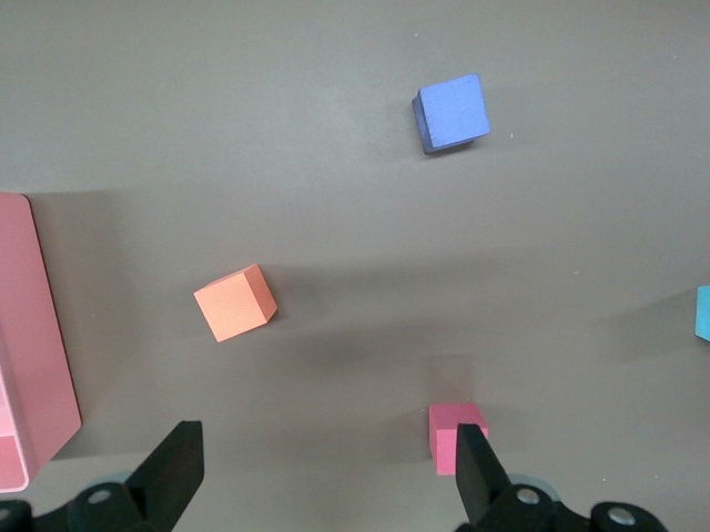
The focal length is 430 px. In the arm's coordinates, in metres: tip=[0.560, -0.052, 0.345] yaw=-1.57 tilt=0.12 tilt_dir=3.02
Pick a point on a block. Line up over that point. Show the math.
Block: at (237, 304)
Where the gripper would land: (354, 260)
Error right in the picture: about -0.122 m
Error up in the picture: about -0.033 m
Picture right, in the arm's axes = (cos(yaw), sin(yaw)) = (cos(-1.57), sin(-1.57)) = (0.001, -1.000)
Picture up, in the arm's axes = (-sin(yaw), cos(yaw)) = (1.000, 0.001)
Move = error right * picture right + error up * picture up = -0.122 * (0.001, -1.000) + (-0.033) * (1.000, 0.001) = (-0.033, 0.122) m
Goal = tip + move = (0.560, -0.052) + (-0.033, 0.122) = (0.527, 0.070) m
Length of the move = sqrt((-0.033)^2 + 0.122^2) = 0.126 m
Already lined up (within 0.02 m)? 0.126 >= 0.02, so no
